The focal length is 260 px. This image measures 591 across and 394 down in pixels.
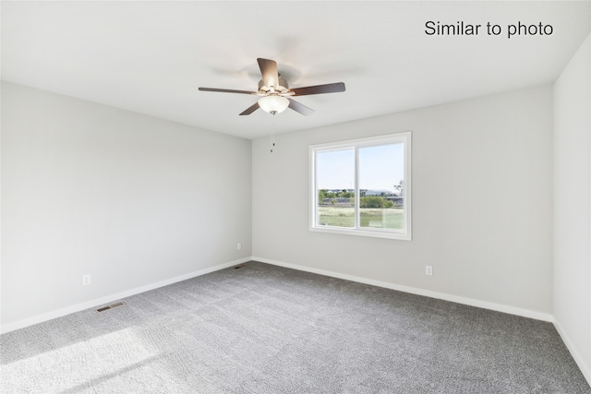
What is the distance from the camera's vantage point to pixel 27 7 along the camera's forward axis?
1625 mm

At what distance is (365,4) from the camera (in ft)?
5.18

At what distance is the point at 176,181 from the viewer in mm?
4078

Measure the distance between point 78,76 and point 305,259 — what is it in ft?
12.6

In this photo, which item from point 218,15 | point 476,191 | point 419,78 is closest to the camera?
point 218,15

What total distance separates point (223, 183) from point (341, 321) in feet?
10.3

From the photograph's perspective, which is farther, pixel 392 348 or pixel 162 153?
pixel 162 153

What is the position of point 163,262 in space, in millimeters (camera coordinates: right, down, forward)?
(-1976, 984, 3922)

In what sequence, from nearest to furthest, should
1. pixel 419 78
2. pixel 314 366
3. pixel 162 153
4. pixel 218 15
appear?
pixel 218 15
pixel 314 366
pixel 419 78
pixel 162 153

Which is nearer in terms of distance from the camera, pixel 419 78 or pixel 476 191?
pixel 419 78

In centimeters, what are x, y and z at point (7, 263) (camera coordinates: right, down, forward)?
(-285, 66, 259)

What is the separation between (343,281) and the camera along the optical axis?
4023 mm

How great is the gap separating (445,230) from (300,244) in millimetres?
2310

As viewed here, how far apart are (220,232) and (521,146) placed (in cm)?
444

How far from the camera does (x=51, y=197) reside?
288 centimetres

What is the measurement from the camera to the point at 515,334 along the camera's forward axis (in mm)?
2480

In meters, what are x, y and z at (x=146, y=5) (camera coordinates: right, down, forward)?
(-0.91, -1.17, 1.60)

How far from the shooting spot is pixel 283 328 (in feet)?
8.73

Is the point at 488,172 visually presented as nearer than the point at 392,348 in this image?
No

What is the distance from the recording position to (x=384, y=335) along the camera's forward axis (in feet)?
8.22

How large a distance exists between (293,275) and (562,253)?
3.28m

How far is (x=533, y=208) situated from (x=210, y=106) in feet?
12.9

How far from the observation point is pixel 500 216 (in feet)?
9.73
